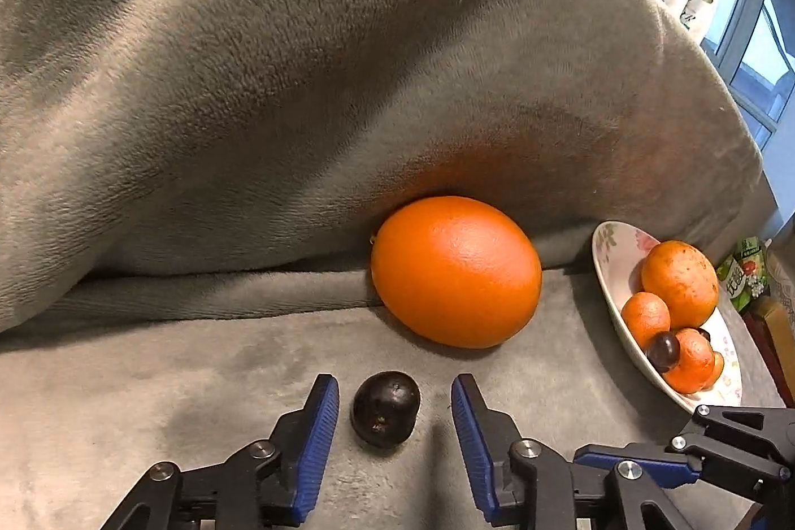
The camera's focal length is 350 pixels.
After spinning the image a full circle, would the plate at pixel (620, 246) lie right or left of centre? right
If a report wrongly lists one of the dark round fruit at pixel (388, 399) or the orange at pixel (454, 269) as the smaller, which one does it list? the orange
If I poke the plate at pixel (620, 246) on its right side, will it slide toward the centre of the photo? yes
Claim one says the orange at pixel (454, 269) is the smaller object; claim two says the dark round fruit at pixel (388, 399) is the smaller object. Which is wrong, claim one or claim two? claim one
Scanning the photo bottom row first and moving up, which gets encountered later, the orange at pixel (454, 269) or the dark round fruit at pixel (388, 399)? the orange
